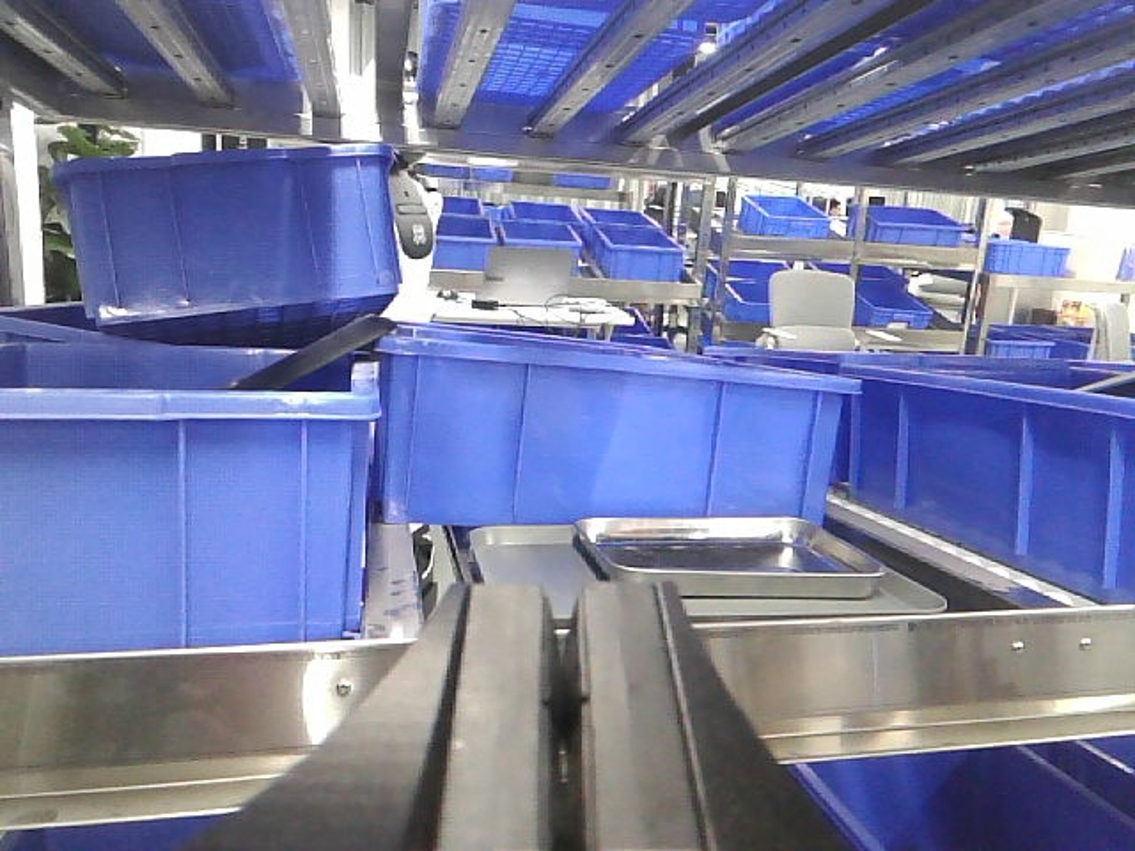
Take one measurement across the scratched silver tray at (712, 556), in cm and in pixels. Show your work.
True span ≈ 24.7 cm
Edges: (583, 554), (872, 559)
Apparent span = √((872 - 583)² + (559 - 554)²) = 289 px
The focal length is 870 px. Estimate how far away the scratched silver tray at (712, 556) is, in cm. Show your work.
Distance from the camera = focal length · true span / apparent span = 870 · 24.7 / 289 = 74.4 cm
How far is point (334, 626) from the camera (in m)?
0.57
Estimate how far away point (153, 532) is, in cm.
53.7
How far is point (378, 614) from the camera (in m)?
0.61
